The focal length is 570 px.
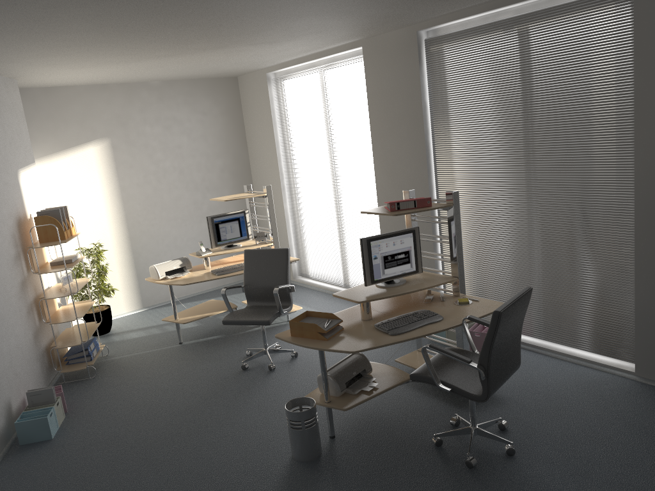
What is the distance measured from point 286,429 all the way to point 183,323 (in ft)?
7.56

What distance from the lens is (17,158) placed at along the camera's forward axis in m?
5.57

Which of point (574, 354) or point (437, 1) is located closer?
point (437, 1)

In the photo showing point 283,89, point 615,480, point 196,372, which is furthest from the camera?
point 283,89

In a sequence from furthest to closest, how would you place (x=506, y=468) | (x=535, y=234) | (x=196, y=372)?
(x=196, y=372), (x=535, y=234), (x=506, y=468)

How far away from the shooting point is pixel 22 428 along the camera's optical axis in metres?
4.43

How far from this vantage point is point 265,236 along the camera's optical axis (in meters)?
6.67

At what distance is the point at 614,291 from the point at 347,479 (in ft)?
8.30

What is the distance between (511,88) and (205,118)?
4.61 m

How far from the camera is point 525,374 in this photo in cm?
462

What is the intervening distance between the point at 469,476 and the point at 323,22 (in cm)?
358

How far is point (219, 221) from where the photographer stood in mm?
6515

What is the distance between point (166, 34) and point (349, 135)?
283 cm

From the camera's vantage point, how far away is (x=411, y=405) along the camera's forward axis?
14.3 ft

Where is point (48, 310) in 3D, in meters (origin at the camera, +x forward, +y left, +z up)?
(5.44, 2.68, -0.62)

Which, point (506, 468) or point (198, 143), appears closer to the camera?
point (506, 468)

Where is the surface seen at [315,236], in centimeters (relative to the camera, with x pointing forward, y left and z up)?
(760, 16, 12)

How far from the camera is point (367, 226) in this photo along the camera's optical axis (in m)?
6.86

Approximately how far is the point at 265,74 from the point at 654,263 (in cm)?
533

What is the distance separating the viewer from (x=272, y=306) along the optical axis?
556cm

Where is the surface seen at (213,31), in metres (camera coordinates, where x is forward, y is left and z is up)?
(4.47, 0.90, 1.69)

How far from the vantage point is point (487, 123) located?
502 centimetres

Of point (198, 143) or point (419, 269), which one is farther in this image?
point (198, 143)
